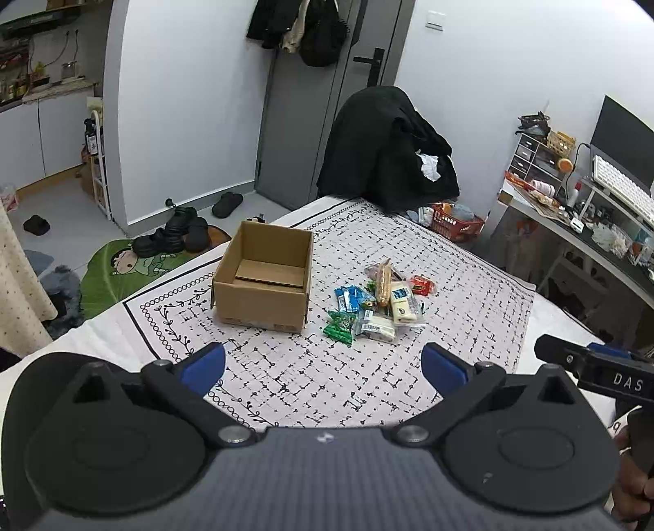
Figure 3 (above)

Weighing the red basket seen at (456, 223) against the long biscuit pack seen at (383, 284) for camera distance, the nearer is the long biscuit pack.
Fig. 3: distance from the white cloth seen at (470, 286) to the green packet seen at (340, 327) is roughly three hundred ninety-five millimetres
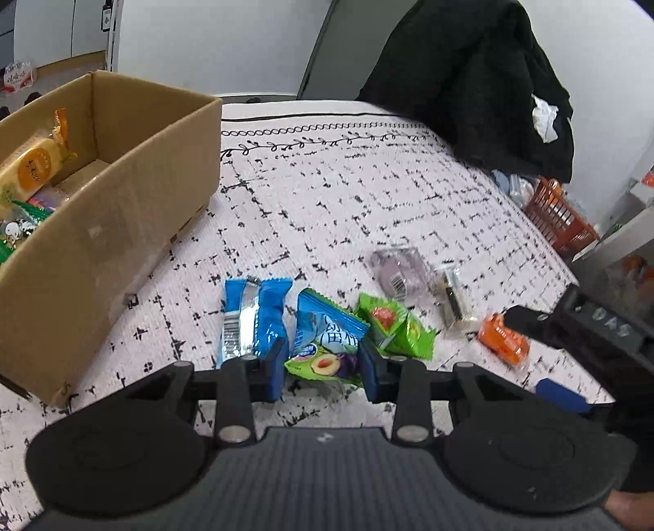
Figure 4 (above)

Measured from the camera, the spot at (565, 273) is three hundred fifty-one millimetres away.
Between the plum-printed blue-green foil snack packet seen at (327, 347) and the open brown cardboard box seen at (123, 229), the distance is one hundred sixteen millimetres.
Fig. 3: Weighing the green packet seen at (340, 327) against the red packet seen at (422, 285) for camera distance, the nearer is the green packet.
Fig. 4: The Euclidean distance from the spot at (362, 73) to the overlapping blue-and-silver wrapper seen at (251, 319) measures one thousand two hundred sixty-one millimetres.
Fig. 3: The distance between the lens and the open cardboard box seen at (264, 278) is six hundred fifteen millimetres.
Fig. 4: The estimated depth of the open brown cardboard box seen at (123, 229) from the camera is one hundred twenty-five millimetres.
